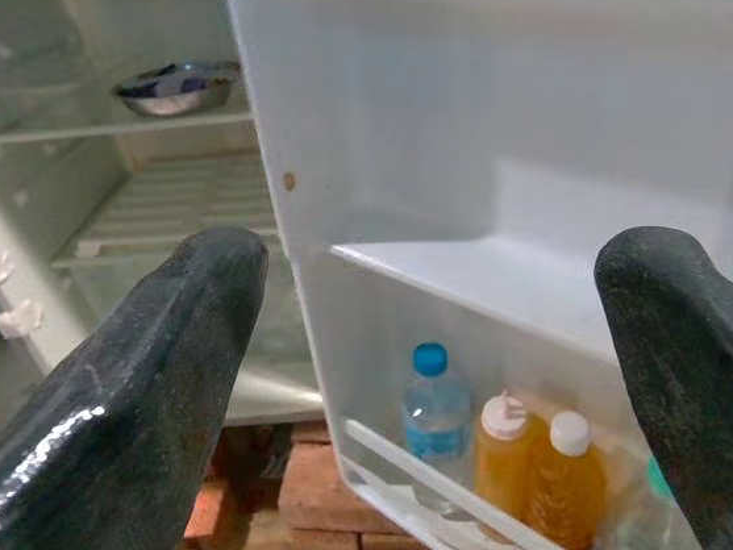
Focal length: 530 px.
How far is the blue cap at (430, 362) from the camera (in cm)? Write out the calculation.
Real span ≈ 3.0 cm
Edge pixels: (430, 342), (430, 376)
Span in the image = 376 - 342 = 34 px
Depth = focal length * real span / span in the image = 530 * 3.0 / 34 = 46.8 cm
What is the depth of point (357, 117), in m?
0.413
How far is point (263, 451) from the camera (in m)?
0.963
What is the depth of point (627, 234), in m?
0.094
